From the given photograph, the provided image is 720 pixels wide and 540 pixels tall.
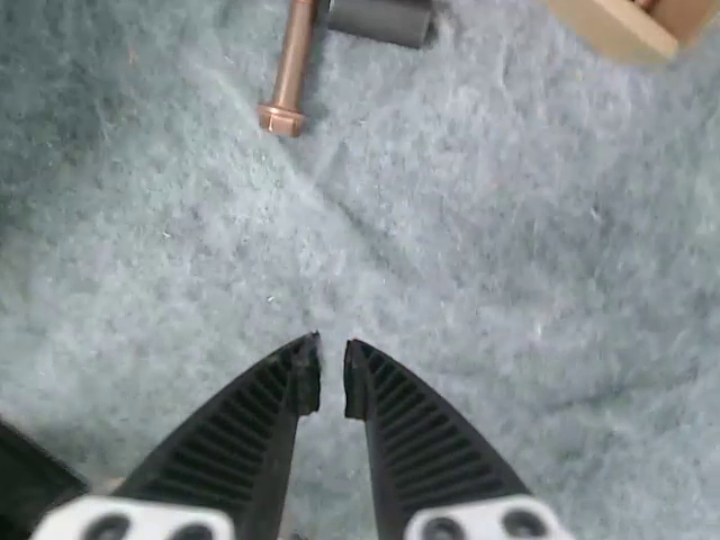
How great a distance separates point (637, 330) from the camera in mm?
224

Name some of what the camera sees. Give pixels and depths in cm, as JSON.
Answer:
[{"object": "bolt", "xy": [289, 68], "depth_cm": 18.5}]

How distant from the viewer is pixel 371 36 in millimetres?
183

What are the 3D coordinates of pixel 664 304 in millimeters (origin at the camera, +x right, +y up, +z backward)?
(128, -15, -221)

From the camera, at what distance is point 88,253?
0.21m

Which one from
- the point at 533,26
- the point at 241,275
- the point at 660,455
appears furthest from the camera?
the point at 660,455

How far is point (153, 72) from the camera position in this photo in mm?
192

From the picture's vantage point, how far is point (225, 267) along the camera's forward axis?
0.21m

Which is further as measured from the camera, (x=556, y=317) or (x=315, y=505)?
(x=315, y=505)

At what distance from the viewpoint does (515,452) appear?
9.44 inches

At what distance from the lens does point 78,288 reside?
214 mm

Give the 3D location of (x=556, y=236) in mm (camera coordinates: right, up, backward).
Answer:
(78, 14, -212)

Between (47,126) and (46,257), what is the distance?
0.173 ft

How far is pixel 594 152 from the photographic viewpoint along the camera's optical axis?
0.20 meters

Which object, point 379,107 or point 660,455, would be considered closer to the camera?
point 379,107

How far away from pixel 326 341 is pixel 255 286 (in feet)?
0.13

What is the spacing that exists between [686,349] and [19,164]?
291mm
